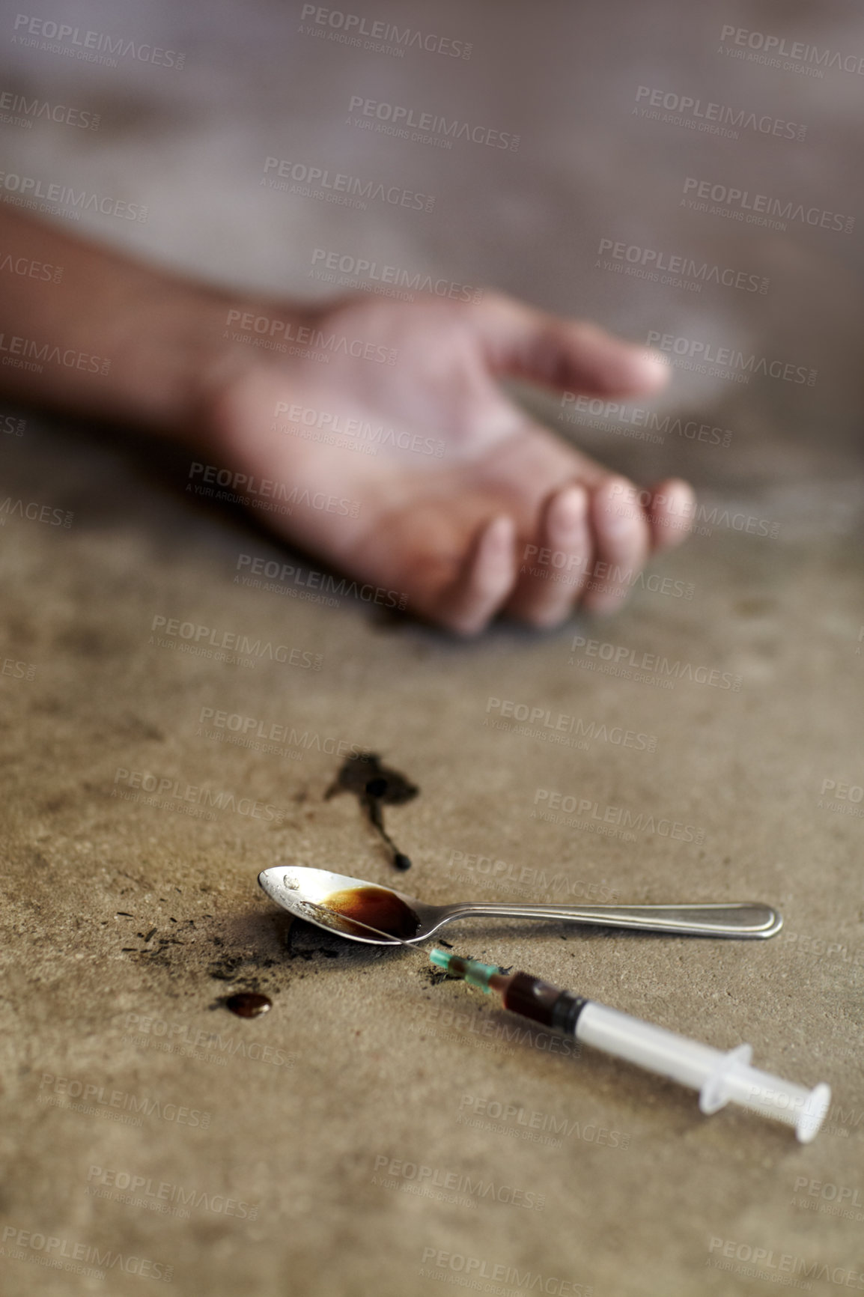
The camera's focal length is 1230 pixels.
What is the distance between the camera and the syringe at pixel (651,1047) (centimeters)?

29.8 cm

